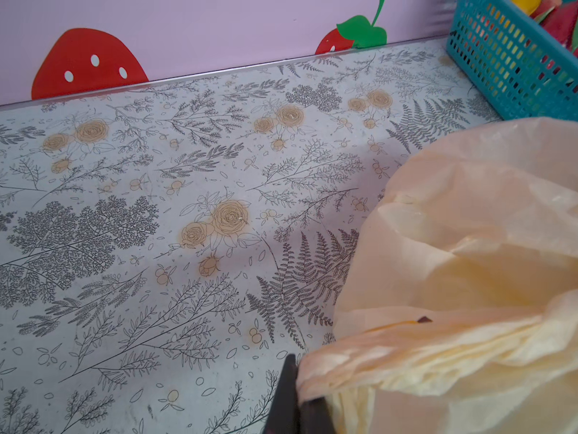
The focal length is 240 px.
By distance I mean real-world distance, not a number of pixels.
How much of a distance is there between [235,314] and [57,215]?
225 mm

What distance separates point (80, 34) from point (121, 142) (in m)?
0.147

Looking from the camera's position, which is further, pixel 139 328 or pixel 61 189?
pixel 61 189

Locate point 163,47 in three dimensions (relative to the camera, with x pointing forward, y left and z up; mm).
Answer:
(380, 186, 235)

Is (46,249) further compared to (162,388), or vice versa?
(46,249)

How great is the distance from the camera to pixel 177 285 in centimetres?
24.5

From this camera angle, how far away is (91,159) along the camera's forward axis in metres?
0.312

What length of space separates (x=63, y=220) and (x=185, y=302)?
167 mm

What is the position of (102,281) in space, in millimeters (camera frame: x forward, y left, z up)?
(245, 183, -60)

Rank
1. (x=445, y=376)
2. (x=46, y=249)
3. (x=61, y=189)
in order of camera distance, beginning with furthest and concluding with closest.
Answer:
(x=61, y=189) > (x=46, y=249) > (x=445, y=376)

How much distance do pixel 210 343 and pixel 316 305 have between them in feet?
0.345

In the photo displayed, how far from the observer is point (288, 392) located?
0.069 m

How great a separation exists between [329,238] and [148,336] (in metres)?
0.198

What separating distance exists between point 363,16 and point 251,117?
0.281m

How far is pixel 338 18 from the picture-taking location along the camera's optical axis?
1.388 ft

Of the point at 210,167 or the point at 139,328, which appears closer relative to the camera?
the point at 139,328

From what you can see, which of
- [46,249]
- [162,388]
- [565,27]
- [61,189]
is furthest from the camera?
[565,27]

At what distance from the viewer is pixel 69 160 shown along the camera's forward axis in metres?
0.311

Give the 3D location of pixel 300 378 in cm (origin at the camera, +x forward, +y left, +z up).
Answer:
(7.1, -0.4, -4.6)

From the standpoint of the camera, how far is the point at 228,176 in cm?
30.7

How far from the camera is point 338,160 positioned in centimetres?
32.4

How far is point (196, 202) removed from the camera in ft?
0.946

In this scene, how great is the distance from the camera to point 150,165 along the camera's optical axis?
1.020 feet
